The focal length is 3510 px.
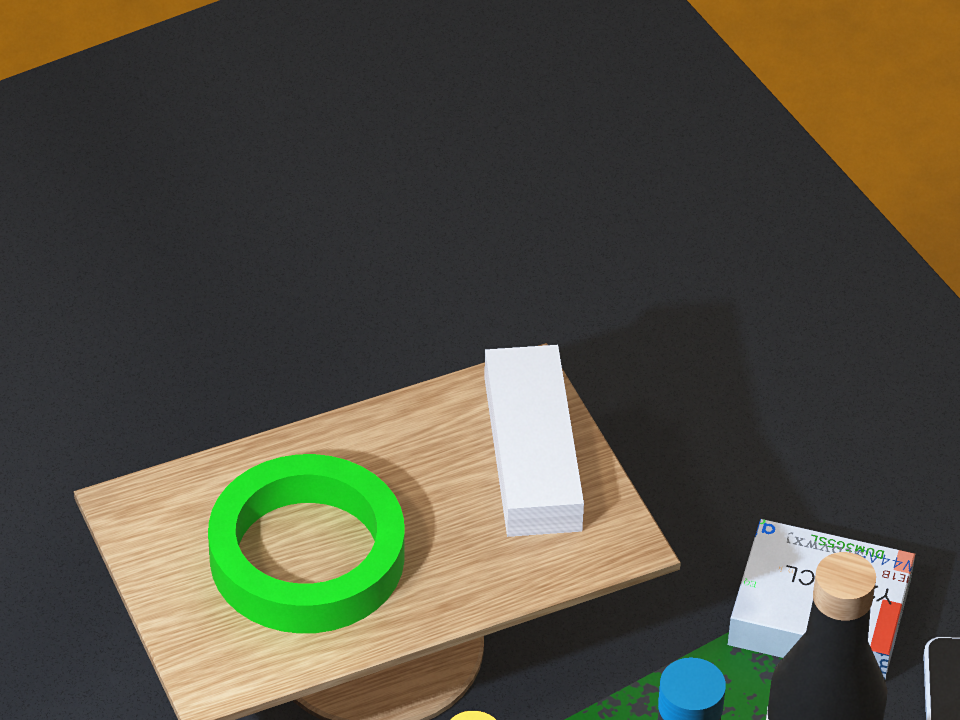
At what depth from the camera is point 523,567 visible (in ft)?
6.227

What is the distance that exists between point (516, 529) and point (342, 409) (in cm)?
13.3

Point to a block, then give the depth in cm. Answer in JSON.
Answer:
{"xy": [533, 441], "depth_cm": 192.8}

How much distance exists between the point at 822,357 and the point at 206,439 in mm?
381

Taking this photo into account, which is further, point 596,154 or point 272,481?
point 596,154

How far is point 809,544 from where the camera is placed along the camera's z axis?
2.016 m

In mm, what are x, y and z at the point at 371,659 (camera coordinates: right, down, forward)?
(-57, 158, 1854)

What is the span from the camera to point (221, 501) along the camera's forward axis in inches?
74.59

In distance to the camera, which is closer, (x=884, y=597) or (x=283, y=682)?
(x=283, y=682)

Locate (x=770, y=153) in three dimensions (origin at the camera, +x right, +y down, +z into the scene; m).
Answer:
(0.188, -0.134, 2.271)

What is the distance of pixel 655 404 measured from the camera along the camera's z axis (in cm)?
212.3

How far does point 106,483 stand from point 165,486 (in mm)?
33

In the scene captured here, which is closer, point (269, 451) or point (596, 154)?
point (269, 451)

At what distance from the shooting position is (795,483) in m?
2.082

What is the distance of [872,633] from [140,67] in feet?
2.167

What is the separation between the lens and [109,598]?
201.5 cm

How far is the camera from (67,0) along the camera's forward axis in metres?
3.761

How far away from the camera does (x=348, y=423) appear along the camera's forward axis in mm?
1966
